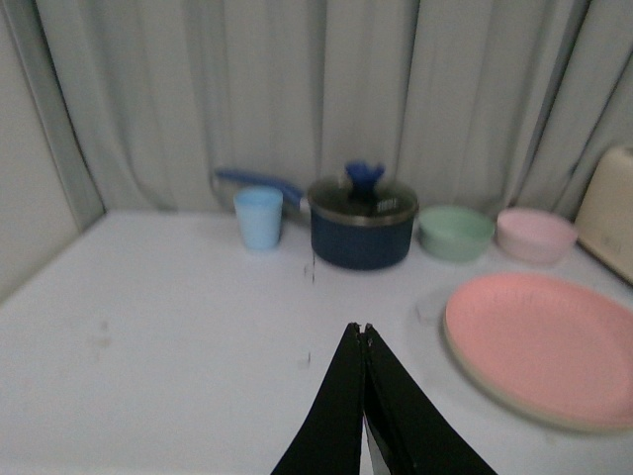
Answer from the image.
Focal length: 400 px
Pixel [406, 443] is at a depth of 6.3 centimeters.
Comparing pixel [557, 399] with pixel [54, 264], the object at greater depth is pixel [54, 264].
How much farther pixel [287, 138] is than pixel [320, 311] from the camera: 12.4 centimeters.
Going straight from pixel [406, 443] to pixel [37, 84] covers 68.9 centimeters.
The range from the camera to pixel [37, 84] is 55.4 centimeters.
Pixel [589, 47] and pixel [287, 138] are 44.6 centimeters apart.
